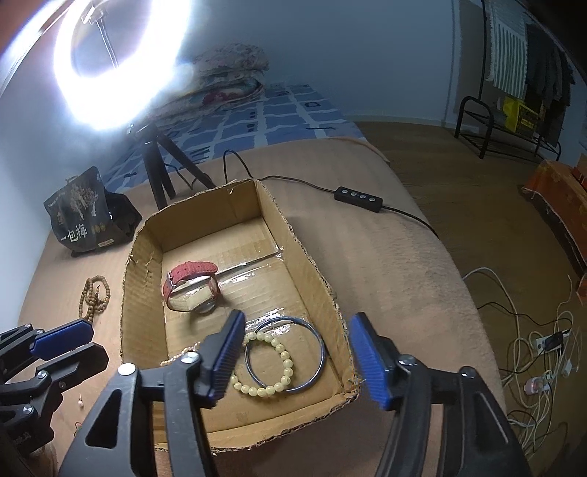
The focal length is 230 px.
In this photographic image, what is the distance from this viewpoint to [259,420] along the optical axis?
0.150m

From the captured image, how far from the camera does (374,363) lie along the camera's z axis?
0.079 m

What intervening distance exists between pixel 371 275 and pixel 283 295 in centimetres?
9.7

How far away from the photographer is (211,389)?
0.064 meters

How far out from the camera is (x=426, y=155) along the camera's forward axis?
1063mm

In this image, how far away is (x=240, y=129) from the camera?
624 millimetres

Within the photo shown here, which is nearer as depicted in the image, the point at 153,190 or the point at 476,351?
the point at 476,351

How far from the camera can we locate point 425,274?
0.229 meters

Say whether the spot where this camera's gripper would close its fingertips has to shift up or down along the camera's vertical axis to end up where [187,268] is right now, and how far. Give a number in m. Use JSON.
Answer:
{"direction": "up", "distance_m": 0.024}

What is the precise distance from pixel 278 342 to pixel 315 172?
0.295m

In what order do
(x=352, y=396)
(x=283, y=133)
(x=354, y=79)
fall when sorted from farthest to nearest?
(x=354, y=79), (x=283, y=133), (x=352, y=396)

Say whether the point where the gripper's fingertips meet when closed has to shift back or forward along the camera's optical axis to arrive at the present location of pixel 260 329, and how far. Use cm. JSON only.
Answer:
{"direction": "forward", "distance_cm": 7.4}

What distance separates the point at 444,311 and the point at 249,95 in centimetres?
107.7

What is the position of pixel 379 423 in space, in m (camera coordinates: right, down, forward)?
(0.071, 0.143, 0.143)

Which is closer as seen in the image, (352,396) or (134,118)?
(352,396)

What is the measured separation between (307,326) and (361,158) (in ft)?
1.144

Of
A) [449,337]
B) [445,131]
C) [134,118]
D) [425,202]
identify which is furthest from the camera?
[445,131]

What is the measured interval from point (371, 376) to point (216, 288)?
184 millimetres

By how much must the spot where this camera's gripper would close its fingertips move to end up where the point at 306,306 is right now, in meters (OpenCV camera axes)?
(0.010, 0.013, 0.085)

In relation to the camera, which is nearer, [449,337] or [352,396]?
[352,396]

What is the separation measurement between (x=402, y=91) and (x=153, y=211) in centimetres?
175.2

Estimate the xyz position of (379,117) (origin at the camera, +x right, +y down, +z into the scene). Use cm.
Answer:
(63.6, -103.4, 138.8)

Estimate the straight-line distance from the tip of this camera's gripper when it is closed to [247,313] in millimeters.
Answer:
104

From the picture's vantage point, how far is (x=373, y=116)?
4.530 ft

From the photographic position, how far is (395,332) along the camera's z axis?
192 mm

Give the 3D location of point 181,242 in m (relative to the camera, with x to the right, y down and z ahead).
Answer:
(-0.159, -0.018, 0.286)

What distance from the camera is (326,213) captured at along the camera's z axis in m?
0.303
